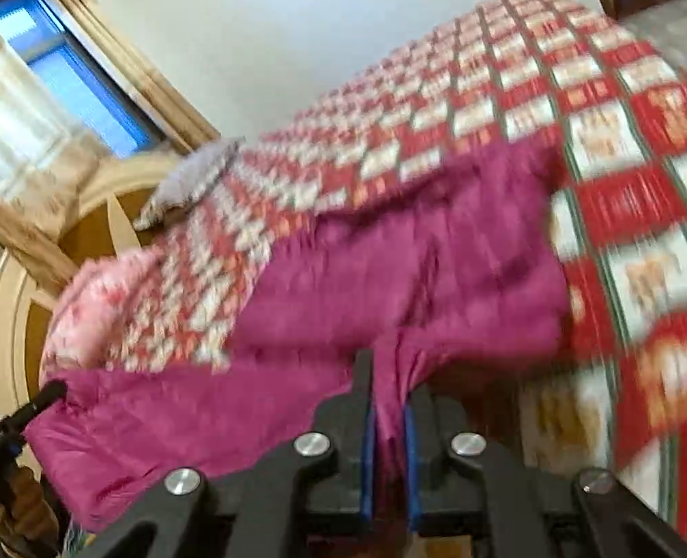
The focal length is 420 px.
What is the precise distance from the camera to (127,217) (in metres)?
1.894

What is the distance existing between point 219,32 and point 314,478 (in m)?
2.795

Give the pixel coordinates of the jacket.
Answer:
(411, 256)

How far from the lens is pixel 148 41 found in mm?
2288

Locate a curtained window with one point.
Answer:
[49,78]

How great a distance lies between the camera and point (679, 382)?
0.181 m

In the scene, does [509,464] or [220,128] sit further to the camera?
[220,128]

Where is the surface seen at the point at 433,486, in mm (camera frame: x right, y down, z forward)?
(17, 41, 74)

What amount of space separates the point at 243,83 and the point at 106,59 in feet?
3.325

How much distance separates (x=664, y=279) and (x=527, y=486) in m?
0.253

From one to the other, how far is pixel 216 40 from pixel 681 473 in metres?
2.853

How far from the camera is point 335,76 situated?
7.697ft

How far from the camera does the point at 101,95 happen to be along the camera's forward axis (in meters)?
2.464

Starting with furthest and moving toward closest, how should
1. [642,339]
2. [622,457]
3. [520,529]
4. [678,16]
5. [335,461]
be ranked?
[678,16]
[642,339]
[622,457]
[335,461]
[520,529]

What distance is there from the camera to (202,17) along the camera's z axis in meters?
2.173

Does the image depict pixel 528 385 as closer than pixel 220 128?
Yes

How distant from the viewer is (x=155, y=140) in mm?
2662

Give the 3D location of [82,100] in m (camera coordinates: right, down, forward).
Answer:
(-1.946, -1.248, 2.408)

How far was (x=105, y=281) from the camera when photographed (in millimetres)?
1258
